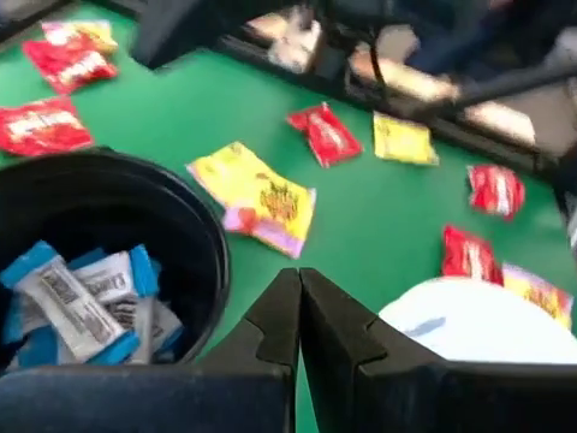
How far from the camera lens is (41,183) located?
0.718 ft

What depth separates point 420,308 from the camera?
0.26m

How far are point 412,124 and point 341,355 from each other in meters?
0.53

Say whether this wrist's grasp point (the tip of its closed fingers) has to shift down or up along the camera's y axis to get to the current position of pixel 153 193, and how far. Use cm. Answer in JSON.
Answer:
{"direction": "up", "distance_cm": 3.5}

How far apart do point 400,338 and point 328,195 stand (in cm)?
36.4

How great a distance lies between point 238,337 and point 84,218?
0.738 feet

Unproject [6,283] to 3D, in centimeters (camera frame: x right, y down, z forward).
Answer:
(-17.0, 4.0, 22.3)

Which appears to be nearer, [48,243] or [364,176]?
[48,243]

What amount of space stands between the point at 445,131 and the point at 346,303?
1.752ft

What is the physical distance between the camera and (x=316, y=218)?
403 millimetres

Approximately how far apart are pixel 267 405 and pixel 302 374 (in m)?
0.28

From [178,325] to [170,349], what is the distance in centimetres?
1.8

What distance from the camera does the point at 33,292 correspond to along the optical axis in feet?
0.71

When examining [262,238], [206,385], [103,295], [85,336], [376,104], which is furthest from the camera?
[376,104]

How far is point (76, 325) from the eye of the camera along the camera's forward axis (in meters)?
0.21

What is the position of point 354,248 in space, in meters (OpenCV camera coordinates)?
(0.064, 0.032, 0.392)

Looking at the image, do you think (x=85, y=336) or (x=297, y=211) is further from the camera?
(x=297, y=211)

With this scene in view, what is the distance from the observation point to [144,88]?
451mm

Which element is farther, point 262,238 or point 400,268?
point 400,268

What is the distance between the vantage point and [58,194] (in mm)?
230

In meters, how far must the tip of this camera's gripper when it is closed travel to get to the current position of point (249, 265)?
0.24

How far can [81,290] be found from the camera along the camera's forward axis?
0.754 ft

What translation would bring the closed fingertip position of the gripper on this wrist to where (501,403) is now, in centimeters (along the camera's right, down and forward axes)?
(1.6, -0.3, -7.3)

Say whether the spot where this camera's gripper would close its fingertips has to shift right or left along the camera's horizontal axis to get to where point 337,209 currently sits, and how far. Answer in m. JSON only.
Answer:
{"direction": "right", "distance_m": 0.047}

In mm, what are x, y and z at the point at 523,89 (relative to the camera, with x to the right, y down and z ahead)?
(290, -157, 497)

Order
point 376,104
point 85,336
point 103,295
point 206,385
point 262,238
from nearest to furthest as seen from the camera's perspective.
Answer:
point 206,385 → point 85,336 → point 103,295 → point 262,238 → point 376,104

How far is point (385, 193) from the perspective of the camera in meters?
0.46
